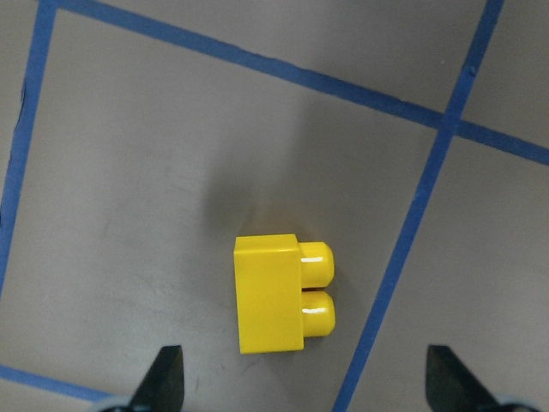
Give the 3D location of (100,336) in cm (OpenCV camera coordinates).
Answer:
(-11.4, 8.3, 25.7)

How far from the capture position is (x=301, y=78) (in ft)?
0.751

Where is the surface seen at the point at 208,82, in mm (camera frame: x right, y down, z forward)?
(-39, -71, 228)

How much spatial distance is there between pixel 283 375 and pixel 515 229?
0.178 meters

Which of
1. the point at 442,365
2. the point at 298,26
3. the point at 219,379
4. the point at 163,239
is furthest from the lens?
the point at 219,379

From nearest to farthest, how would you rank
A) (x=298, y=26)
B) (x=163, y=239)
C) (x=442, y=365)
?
(x=442, y=365)
(x=298, y=26)
(x=163, y=239)

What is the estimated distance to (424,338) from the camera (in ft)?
0.872

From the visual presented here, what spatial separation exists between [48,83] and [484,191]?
0.872 feet

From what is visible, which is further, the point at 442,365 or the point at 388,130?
the point at 388,130

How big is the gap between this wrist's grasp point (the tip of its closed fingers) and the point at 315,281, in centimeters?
7.0

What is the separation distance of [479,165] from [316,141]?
102 mm

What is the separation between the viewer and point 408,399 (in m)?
0.275

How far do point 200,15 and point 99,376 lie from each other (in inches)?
9.23

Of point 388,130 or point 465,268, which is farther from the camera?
point 465,268

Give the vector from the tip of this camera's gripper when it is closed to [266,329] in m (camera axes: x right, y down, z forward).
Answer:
(-0.018, 0.012, 0.066)

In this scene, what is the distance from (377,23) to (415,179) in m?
0.093

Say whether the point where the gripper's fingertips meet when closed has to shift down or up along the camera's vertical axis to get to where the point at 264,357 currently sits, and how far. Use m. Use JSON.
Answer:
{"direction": "down", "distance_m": 0.042}

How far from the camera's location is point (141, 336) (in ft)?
0.846

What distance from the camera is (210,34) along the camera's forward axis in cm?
22.3

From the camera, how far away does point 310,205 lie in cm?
24.5

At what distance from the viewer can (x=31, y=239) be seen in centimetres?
24.2

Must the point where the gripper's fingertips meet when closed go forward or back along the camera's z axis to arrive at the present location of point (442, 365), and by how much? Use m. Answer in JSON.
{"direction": "back", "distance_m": 0.030}

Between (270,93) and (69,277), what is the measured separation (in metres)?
0.168

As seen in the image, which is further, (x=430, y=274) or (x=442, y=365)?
(x=430, y=274)

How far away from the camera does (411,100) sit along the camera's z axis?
0.234m

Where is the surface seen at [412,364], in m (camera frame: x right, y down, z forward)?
(0.092, 0.106, 0.269)

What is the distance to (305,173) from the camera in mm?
240
